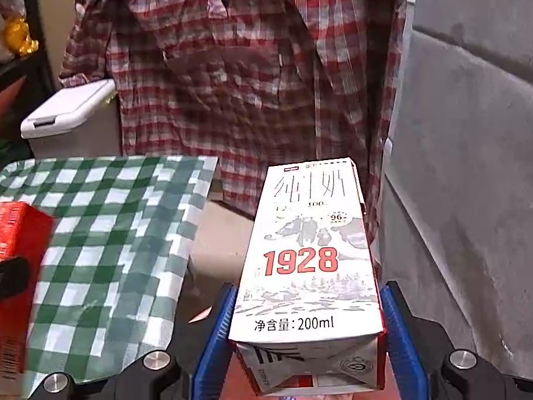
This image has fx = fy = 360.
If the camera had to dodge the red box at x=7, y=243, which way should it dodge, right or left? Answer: right
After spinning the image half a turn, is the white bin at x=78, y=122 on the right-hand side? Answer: yes
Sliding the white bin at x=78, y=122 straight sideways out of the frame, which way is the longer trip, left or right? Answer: right
